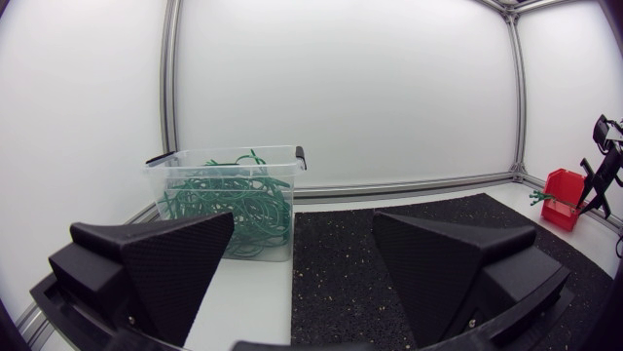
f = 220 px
If you stretched a string from the surface at x=190, y=135 straight to the surface at x=248, y=187, how long would it be? A rough figure will do. -> 411 mm
Locate any bin with one point. -> x=229, y=200
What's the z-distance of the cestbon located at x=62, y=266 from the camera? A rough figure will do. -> Can't see any cestbon
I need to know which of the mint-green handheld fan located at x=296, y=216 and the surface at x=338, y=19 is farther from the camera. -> Mint-green handheld fan not visible
